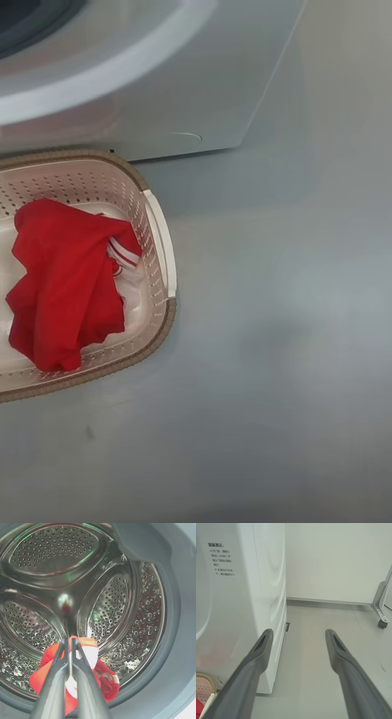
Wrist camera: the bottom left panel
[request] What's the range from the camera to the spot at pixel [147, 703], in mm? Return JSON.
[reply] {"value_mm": 192}
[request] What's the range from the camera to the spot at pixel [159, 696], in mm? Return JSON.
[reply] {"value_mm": 185}
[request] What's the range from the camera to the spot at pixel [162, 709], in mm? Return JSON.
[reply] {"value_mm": 172}
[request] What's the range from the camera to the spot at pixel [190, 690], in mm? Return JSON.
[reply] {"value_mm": 157}
